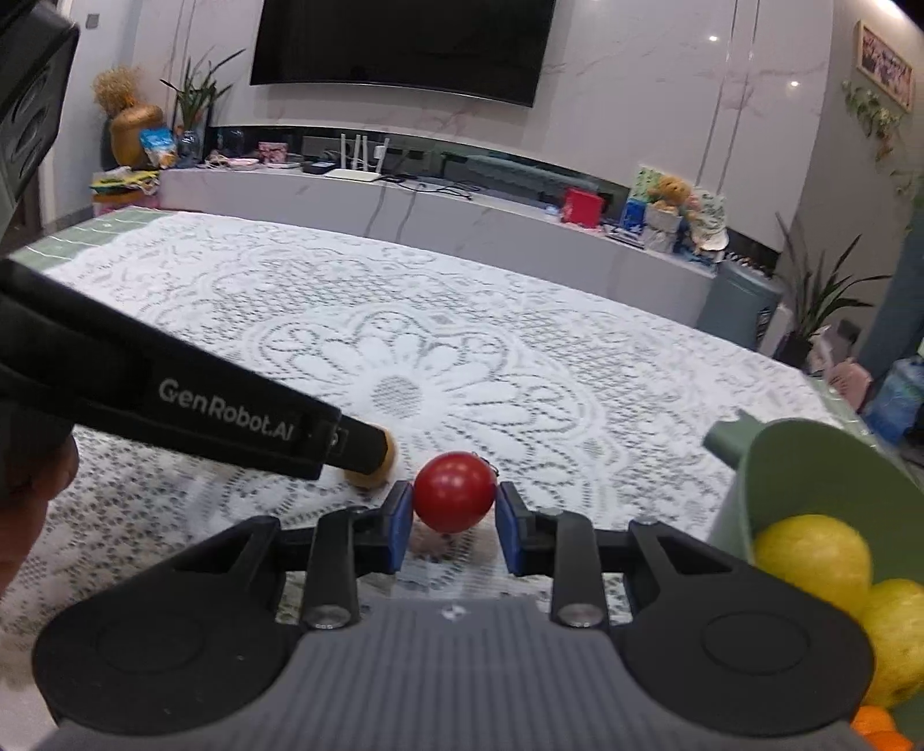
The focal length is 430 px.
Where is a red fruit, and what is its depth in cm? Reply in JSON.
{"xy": [454, 491], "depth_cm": 13.8}
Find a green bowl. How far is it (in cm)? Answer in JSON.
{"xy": [809, 463], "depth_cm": 14.5}
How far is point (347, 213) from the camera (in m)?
1.483
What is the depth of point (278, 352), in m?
0.262
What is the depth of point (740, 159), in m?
1.281
